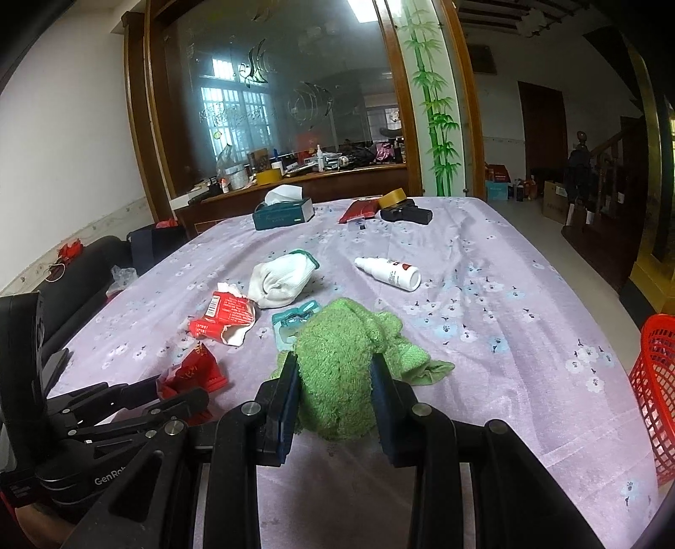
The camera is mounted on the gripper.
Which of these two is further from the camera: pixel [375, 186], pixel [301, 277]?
pixel [375, 186]
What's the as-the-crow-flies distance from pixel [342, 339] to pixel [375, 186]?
0.892 m
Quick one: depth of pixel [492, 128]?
2.943 m
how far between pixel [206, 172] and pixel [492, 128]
4.166 m
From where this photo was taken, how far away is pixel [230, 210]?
1.075 m
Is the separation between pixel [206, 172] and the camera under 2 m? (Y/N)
Y
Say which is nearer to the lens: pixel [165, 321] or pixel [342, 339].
pixel [342, 339]
